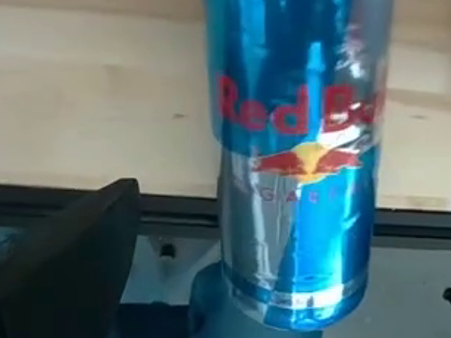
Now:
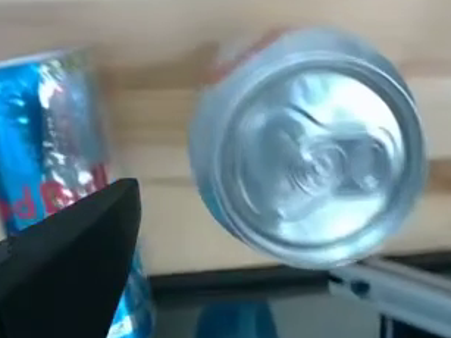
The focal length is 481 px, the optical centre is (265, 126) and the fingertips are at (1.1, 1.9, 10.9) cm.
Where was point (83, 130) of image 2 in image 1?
[374, 11]
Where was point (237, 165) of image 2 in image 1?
out of view
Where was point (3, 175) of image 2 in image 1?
[244, 60]
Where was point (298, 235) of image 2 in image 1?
out of view
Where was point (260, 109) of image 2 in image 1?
out of view
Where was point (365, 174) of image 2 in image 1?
out of view
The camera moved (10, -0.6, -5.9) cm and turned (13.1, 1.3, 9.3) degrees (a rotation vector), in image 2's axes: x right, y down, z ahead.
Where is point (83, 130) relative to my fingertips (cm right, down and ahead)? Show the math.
Match in image 1: (374, 11)
Lens distortion: small
With the camera's turn undone = (374, 11) rotated by (-13.1, -1.3, -9.3) degrees = (349, 108)
Parallax in x = 349 − 83 = 266 px
Pixels from centre = 349 − 265 = 84 px
Depth = (focal length × move right − pixels from centre × move ahead) ÷ parallax = (481 × 10 − 84 × (-5.9)) ÷ 266 = (4810 − (-495.6)) ÷ 266 = 5305.6 ÷ 266 = 19.9 cm
Right of the camera = (x − centre x) × depth ÷ focal length = (83 − 265) × 19.9 ÷ 481 = -7.5 cm
Down from the camera = (y − centre y) × depth ÷ focal length = (130 − 126) × 19.9 ÷ 481 = 0.2 cm
From the fingertips = (right, down, depth) − fingertips = (-7.5, 0.2, 19.9) − (1.1, 1.9, 10.9) = (-8.6, -1.7, 9.0) cm
If I closed now, would that point be between the fingertips? no
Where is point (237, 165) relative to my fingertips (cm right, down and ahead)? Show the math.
Match in image 1: out of view, so can't triangulate
Depth by eye ≈ 14.5 cm
Right of the camera = (x − centre x) × depth ÷ focal length = (237 − 265) × 14.5 ÷ 481 = -0.8 cm
Down from the camera = (y − centre y) × depth ÷ focal length = (165 − 126) × 14.5 ÷ 481 = 1.2 cm
From the fingertips = (right, down, depth) − fingertips = (-0.8, 1.2, 14.5) − (1.1, 1.9, 10.9) = (-1.9, -0.7, 3.6) cm
If I closed now, would that point be between the fingertips? no
